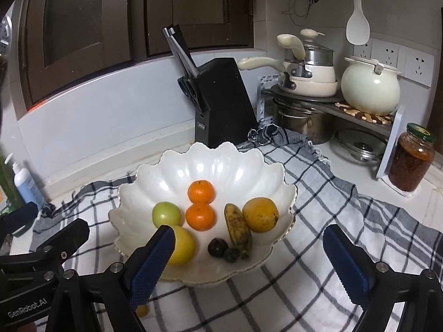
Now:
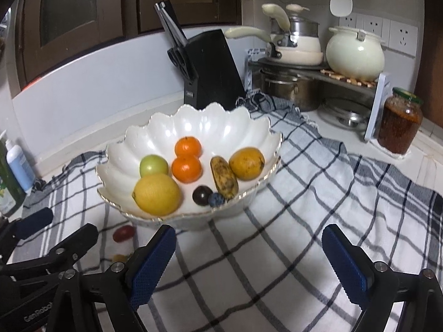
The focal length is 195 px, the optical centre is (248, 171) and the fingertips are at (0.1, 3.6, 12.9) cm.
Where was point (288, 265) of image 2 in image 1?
[296, 315]
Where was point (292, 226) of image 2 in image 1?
[302, 278]
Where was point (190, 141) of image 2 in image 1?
[203, 186]
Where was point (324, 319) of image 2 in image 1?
out of view
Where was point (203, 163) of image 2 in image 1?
[217, 210]
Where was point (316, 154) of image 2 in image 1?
[328, 199]
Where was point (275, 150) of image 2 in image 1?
[289, 206]
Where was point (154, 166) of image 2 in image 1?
[167, 214]
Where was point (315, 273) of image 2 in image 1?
[320, 322]
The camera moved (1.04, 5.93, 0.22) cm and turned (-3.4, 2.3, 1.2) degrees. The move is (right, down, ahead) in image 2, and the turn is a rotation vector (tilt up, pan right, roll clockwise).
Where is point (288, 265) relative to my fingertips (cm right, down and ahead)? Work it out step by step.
Same point in image 1: (296, 315)
Lens distortion: too large to triangulate
Depth ≈ 19.4 cm
Right of the camera ≈ 4.4 cm
Down from the camera ≈ 10.5 cm
Offset = (right, down, depth) - fingertips = (4.4, 10.5, 19.4) - (0.1, 3.6, 12.9) = (4.3, 6.9, 6.5) cm
Between the fingers? no
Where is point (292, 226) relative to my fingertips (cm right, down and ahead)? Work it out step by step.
Same point in image 1: (302, 278)
Lens distortion: too large to triangulate
Depth ≈ 23.6 cm
Right of the camera ≈ 5.6 cm
Down from the camera ≈ 7.1 cm
Offset = (right, down, depth) - fingertips = (5.6, 7.1, 23.6) - (0.1, 3.6, 12.9) = (5.5, 3.5, 10.7) cm
Between the fingers? no
